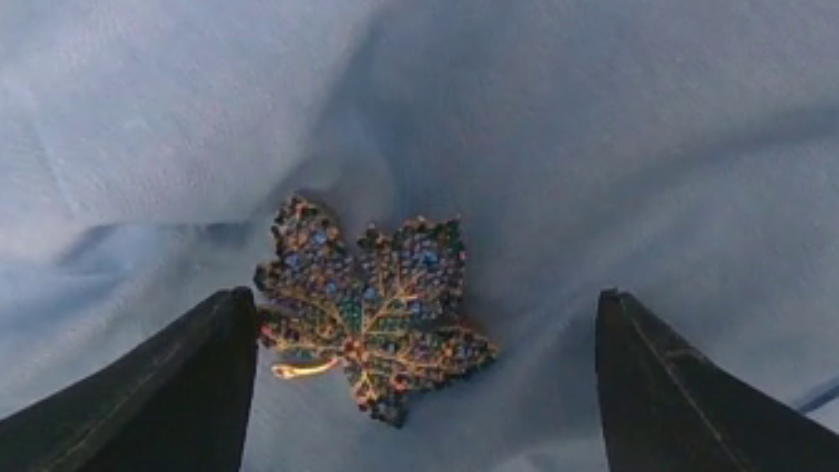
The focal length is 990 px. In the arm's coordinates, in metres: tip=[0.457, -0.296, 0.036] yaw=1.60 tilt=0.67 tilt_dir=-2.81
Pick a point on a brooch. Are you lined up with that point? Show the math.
Brooch: pixel (375, 315)
Going straight down, the gripper lands at: (429, 303)
Error right in the picture ≈ -0.008 m
Error up in the picture ≈ -0.002 m
Picture right, in the arm's axes = (cos(yaw), sin(yaw)) = (cos(1.60), sin(1.60)) = (-0.029, 1.000)
Picture up, in the arm's axes = (-sin(yaw), cos(yaw)) = (-1.000, -0.029)
Move = error right * picture right + error up * picture up = -0.008 * (-0.029, 1.000) + (-0.002) * (-1.000, -0.029) = (0.002, -0.008) m
Target = tip + move = (0.457, -0.296) + (0.002, -0.008) = (0.459, -0.304) m
Distance to move = sqrt(0.002^2 + (-0.008)^2) = 0.008 m
Lined up (within 0.02 m)? 0.008 < 0.02, so yes
